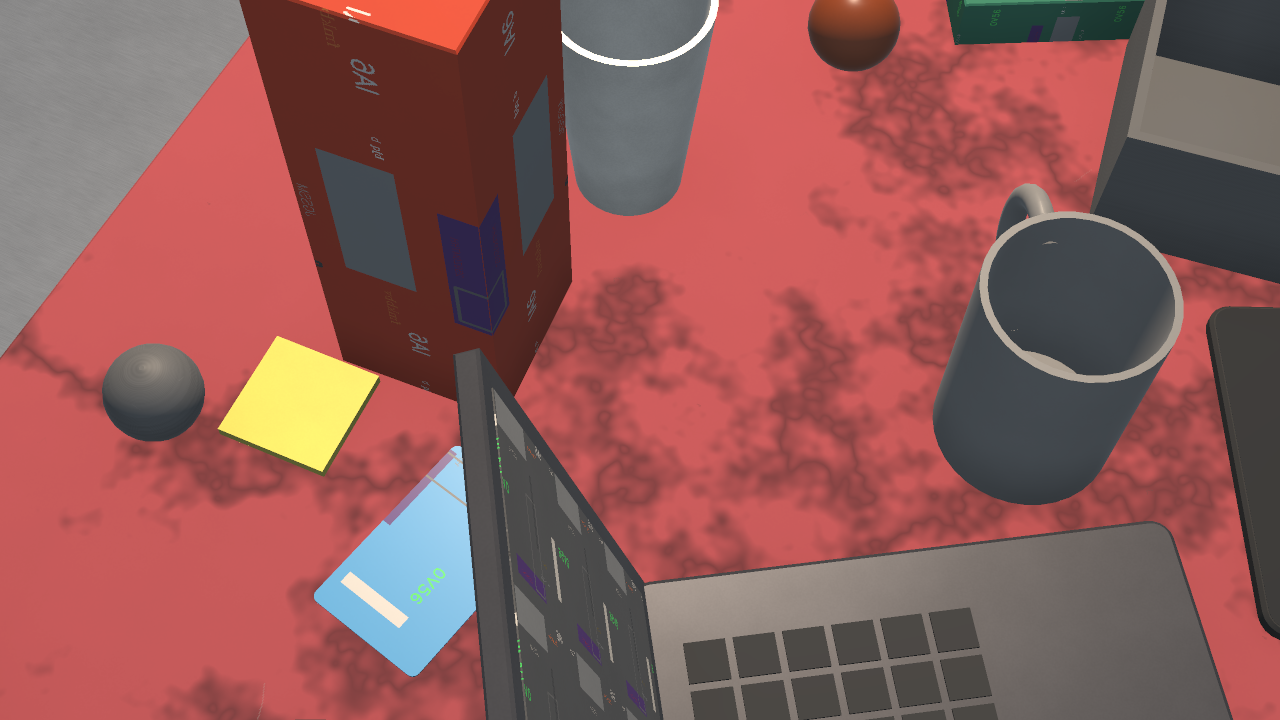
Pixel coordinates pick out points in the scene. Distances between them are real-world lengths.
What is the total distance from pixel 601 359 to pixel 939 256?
6.23 inches

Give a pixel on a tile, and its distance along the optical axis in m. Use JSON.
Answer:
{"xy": [299, 405], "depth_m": 0.669}

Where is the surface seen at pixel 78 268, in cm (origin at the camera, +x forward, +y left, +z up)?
(70.8, 24.5, 4.0)

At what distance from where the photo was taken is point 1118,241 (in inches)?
23.90

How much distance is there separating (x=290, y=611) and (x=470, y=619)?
2.76 inches

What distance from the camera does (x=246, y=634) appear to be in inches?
24.57

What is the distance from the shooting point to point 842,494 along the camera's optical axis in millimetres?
657

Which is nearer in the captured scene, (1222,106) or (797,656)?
(797,656)

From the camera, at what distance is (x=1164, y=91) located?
0.762 meters

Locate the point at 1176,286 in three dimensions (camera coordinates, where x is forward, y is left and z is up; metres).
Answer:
(0.590, -0.195, 0.027)

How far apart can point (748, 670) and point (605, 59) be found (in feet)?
0.783

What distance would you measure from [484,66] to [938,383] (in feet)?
0.889

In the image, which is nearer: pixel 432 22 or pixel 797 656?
pixel 432 22

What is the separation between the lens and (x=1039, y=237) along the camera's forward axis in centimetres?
61.4

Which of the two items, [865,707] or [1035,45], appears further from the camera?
[1035,45]

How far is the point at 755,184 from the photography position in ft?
2.412

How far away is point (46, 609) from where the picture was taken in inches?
24.73

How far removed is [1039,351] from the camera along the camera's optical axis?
0.686 metres
